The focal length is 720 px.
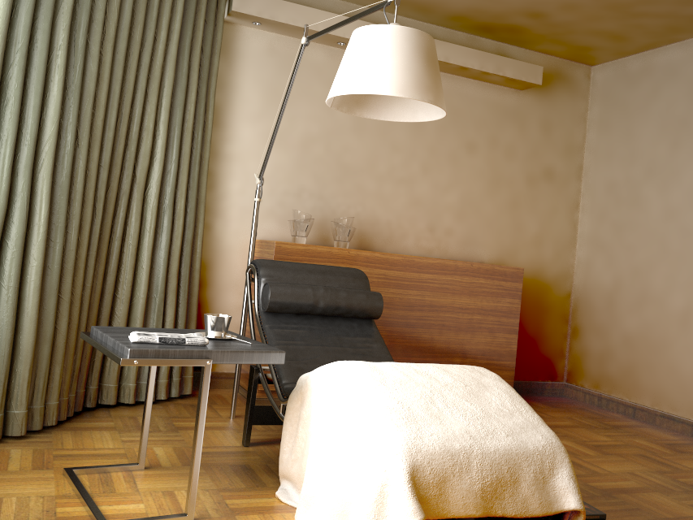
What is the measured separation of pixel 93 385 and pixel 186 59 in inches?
66.7

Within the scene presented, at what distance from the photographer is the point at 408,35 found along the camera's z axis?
247 centimetres

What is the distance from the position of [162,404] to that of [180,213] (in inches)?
39.0

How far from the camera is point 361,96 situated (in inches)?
110

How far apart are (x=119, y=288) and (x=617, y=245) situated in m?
3.30

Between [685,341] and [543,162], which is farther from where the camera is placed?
[543,162]

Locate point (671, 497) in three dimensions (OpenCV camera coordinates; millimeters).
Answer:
(1346, 982, 2991)

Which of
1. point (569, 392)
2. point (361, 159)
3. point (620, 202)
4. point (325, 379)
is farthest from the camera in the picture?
point (569, 392)

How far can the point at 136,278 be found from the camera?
143 inches

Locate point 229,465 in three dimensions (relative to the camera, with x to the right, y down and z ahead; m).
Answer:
(-0.45, 0.79, 2.87)

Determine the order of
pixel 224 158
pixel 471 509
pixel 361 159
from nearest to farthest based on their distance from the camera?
pixel 471 509 < pixel 224 158 < pixel 361 159

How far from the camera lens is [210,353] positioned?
2.28 m

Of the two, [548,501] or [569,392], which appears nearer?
[548,501]

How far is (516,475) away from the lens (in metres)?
2.05

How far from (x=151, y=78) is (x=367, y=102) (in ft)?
4.26

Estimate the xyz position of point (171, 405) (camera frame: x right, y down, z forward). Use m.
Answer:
(-0.90, 0.74, 3.78)

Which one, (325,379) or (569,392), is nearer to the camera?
(325,379)

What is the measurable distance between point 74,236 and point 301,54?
51.1 inches

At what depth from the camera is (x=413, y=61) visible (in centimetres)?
245

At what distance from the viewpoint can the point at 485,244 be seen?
499cm

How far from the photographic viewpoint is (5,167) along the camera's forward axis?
108 inches

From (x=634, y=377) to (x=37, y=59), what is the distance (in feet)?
13.0

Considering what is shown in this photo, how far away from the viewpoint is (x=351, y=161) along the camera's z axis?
180 inches
